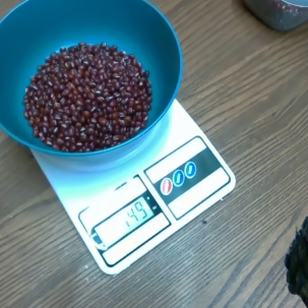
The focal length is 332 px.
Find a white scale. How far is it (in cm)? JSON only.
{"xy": [150, 196], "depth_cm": 31.0}
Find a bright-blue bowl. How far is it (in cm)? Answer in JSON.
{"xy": [80, 18], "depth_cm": 32.9}
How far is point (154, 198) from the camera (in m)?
0.309
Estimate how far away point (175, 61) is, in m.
0.280
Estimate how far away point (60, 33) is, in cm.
33.4
